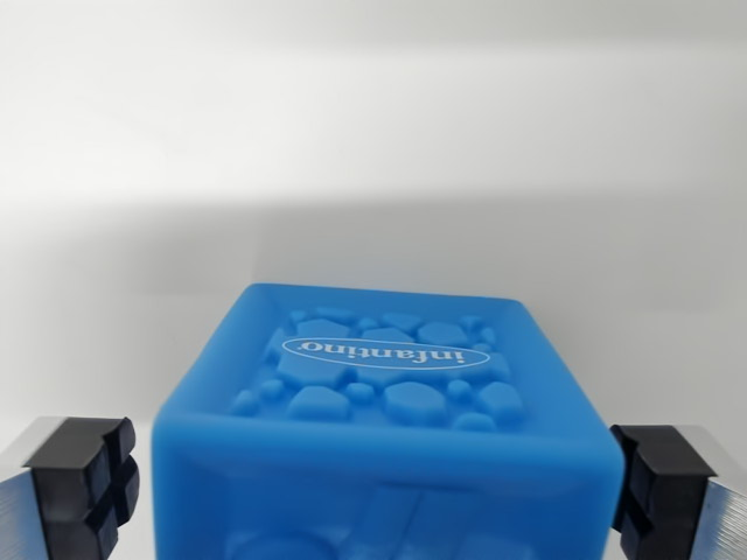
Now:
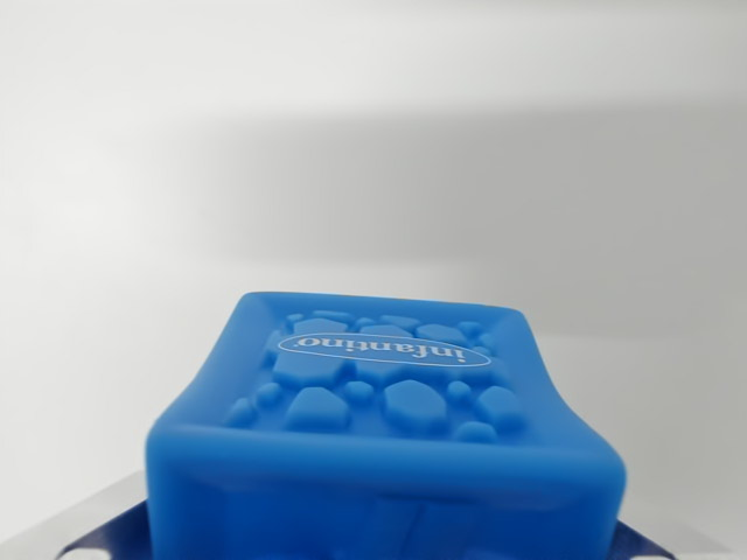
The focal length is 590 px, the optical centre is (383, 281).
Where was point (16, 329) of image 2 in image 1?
out of view
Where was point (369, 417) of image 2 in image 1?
moved
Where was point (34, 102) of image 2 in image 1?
out of view
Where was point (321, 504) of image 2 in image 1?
moved
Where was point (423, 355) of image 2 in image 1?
moved
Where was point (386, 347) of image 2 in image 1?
moved
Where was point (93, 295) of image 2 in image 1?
out of view
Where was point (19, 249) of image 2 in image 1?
out of view
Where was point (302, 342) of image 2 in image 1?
moved
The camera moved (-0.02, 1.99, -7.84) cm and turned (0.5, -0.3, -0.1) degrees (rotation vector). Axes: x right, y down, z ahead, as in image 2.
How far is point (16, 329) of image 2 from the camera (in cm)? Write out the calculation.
Match in image 1: out of view, so can't triangulate
Depth ~ 20.4 cm
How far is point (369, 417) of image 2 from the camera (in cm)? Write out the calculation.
Match in image 1: it moved, so can't triangulate
Depth ~ 7.7 cm
